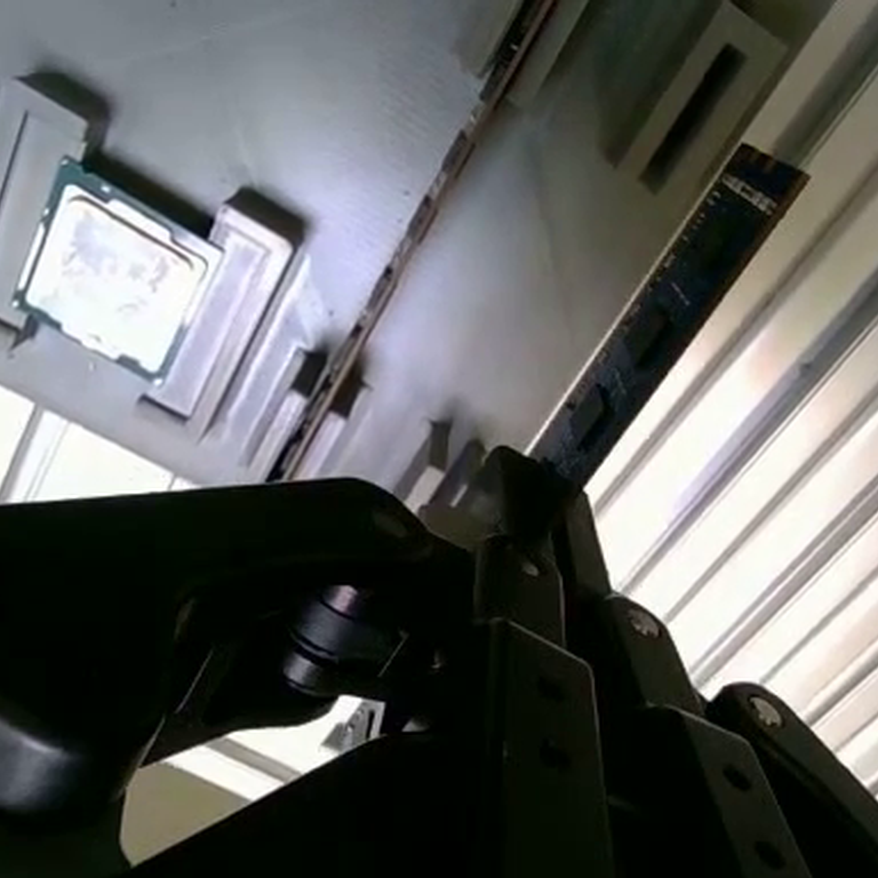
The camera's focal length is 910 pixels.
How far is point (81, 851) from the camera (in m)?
0.068
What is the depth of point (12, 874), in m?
0.064
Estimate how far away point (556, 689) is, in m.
0.092
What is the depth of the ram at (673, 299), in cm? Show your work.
True size ≈ 5.7 cm
Endpoints: (552, 466), (774, 161)
Size in pixels = √((774 - 552)² + (466 - 161)²) = 377 px
Depth = focal length × true size / size in pixels = 910 × 5.7 / 377 = 13.8 cm
